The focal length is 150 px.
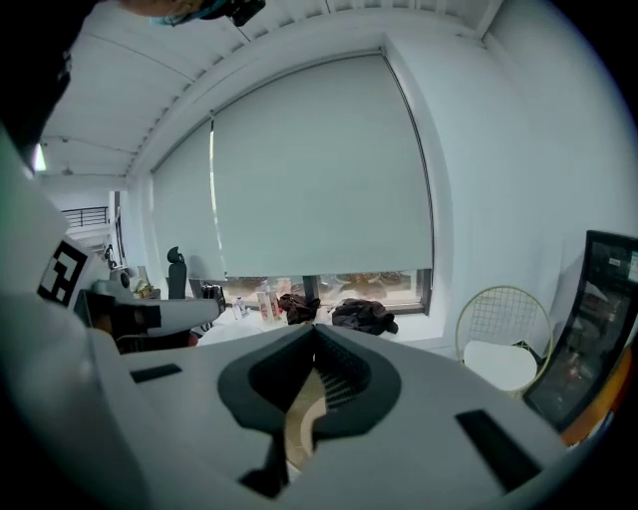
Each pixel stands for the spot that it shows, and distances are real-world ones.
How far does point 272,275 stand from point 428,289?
1.208 metres

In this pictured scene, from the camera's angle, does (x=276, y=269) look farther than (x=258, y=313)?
No

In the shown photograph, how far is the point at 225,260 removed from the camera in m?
1.303

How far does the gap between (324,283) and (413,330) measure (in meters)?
0.827

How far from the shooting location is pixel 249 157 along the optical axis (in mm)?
1053

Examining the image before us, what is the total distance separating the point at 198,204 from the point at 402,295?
222.6cm

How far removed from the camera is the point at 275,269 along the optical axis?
1158mm

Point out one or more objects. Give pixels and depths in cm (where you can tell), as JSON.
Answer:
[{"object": "blind", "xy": [319, 169], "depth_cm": 94.0}, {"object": "wire chair", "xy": [503, 338]}, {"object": "clothes", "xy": [365, 315], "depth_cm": 90.1}]

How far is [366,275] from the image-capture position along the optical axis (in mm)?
1318

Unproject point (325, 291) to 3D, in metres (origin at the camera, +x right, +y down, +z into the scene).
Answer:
(0.071, 0.366, 1.399)

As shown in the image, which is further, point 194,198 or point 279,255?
point 194,198

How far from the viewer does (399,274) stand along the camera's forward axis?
125.8 centimetres

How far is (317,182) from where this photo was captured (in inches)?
37.77

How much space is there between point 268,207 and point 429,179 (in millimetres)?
1128

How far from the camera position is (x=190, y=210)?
53.21 inches

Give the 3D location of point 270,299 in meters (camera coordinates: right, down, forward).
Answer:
(-0.397, 0.391, 1.203)

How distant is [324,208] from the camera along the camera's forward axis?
97.9 cm

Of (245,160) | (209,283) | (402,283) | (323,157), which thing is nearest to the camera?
(323,157)
